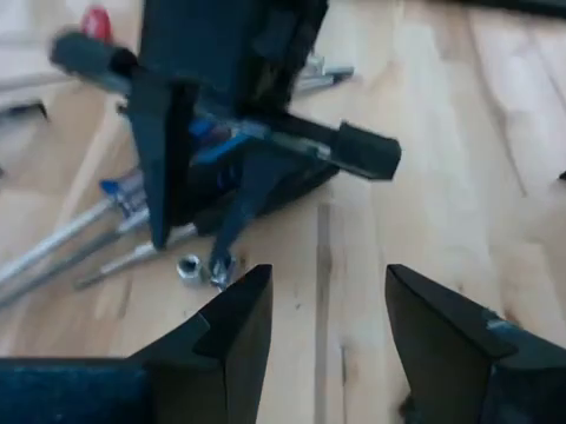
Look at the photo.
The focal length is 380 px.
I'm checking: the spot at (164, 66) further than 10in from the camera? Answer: no
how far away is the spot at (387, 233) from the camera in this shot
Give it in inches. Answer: 11.0in
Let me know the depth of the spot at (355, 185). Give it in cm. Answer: 30.1cm
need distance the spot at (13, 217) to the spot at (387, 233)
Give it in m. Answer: 0.257m
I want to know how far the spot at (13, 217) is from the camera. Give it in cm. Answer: 25.6cm
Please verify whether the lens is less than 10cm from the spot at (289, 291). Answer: no
